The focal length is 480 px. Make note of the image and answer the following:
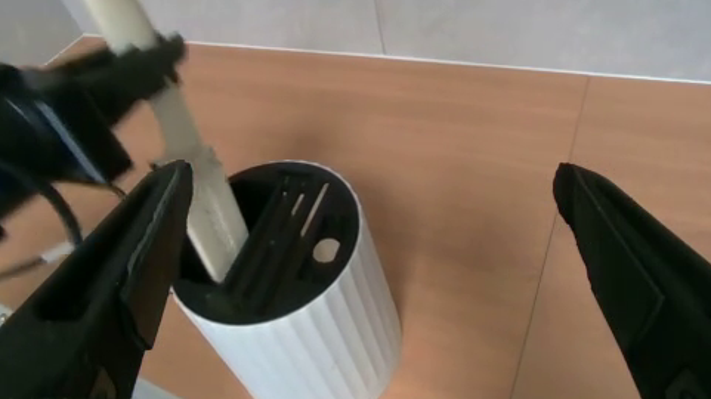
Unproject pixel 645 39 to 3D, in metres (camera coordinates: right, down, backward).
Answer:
(0.346, -0.192, -0.580)

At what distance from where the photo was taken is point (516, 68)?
68.8 cm

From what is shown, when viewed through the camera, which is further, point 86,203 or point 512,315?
point 86,203

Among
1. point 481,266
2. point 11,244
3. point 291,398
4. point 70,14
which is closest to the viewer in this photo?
point 291,398

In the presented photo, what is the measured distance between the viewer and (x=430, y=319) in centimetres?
50.3

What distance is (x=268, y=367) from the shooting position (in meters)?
0.352

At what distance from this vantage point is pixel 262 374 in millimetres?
362

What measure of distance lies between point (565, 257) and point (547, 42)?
11.44 inches

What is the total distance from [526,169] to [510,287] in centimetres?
17.4

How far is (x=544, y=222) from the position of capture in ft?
1.820

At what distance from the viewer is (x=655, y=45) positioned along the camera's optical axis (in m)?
0.580

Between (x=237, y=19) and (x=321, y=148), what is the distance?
0.304 m

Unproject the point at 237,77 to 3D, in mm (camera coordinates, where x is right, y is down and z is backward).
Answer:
(-209, -216, -848)

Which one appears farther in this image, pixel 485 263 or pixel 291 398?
pixel 485 263

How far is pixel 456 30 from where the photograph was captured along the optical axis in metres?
0.672

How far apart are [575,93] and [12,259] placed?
2.758 ft

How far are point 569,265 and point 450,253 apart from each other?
124 millimetres

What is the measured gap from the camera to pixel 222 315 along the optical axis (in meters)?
0.327

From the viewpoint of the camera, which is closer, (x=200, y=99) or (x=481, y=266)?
(x=481, y=266)

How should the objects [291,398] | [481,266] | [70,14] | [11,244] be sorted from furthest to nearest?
[70,14] > [11,244] > [481,266] > [291,398]

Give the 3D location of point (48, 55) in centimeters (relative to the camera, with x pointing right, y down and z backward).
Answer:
(-66.9, -31.4, -102.1)

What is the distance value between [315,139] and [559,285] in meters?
0.395

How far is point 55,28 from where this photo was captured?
1021mm
